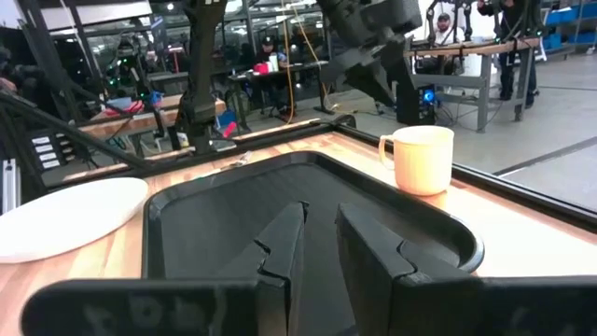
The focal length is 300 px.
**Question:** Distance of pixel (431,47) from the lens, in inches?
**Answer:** That's 137.1 in.

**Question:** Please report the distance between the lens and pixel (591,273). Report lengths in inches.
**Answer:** Somewhere near 11.3 in.

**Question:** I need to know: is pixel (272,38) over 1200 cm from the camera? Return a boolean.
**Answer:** false

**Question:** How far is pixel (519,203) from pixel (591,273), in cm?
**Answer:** Around 13.2 cm.

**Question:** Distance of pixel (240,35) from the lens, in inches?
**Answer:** Its depth is about 186.0 in.

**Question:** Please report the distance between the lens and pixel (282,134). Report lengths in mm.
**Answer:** The depth is 861 mm.

